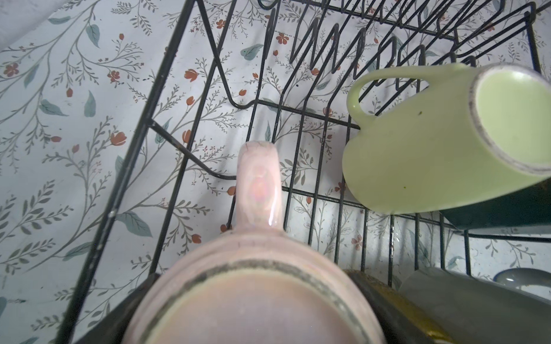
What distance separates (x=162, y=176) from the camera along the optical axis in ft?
0.649

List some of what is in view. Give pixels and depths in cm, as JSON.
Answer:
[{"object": "yellow-green mug", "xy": [435, 143], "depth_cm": 12.0}, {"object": "pink mug", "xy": [257, 302], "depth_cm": 5.9}]

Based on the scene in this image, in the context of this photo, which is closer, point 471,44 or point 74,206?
point 74,206

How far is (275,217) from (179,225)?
0.151m

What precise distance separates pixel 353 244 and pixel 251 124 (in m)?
0.159

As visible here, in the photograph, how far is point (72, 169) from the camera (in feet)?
0.602

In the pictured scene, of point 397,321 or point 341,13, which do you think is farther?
point 341,13

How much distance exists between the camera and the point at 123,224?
0.594 feet

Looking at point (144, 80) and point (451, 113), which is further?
point (144, 80)

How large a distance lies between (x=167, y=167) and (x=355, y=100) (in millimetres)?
198

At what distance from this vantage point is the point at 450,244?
23.5 cm

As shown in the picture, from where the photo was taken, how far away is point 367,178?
17.3cm

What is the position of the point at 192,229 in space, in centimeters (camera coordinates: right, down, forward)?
(-8.4, 5.4, 19.1)

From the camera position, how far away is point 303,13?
27.7cm

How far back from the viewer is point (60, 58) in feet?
0.678

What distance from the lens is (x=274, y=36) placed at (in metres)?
0.261

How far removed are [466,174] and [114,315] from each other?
6.71 inches

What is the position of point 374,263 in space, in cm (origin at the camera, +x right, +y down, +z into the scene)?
(10.1, 8.8, 21.5)
